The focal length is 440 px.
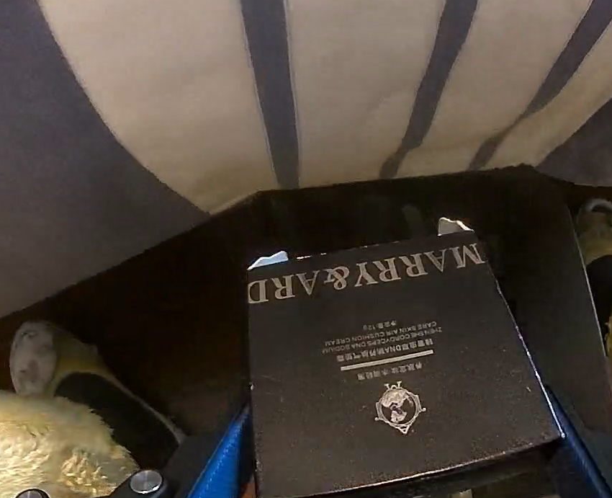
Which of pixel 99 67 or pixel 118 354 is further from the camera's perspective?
pixel 118 354

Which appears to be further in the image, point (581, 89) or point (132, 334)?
point (132, 334)

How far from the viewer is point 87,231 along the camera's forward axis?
167mm

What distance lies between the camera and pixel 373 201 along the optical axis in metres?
0.236

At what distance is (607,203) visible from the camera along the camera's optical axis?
17.14 inches

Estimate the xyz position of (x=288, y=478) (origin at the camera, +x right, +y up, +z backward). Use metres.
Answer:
(-0.006, -0.048, -0.086)

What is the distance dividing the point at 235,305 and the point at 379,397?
0.349 meters

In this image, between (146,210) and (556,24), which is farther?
(146,210)

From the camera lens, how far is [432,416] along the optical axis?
0.297 feet

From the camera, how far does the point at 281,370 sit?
0.105 m

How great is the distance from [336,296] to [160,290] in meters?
0.364

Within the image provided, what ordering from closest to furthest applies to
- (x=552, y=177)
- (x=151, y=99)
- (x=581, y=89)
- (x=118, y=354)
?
1. (x=151, y=99)
2. (x=581, y=89)
3. (x=552, y=177)
4. (x=118, y=354)

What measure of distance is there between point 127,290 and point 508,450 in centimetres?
43.2

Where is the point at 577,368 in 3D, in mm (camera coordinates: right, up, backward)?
(148, -66, -205)

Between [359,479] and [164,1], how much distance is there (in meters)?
0.110

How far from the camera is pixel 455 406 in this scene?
91mm

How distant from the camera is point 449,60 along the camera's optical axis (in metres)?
0.125

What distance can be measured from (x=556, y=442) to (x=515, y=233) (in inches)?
6.97

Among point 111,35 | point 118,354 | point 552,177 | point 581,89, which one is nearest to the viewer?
point 111,35

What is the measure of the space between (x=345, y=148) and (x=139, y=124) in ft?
0.274

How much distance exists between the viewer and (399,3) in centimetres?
9.9

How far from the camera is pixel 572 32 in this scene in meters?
0.114

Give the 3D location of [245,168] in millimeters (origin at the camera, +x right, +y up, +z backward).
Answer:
(-23, 30, -164)
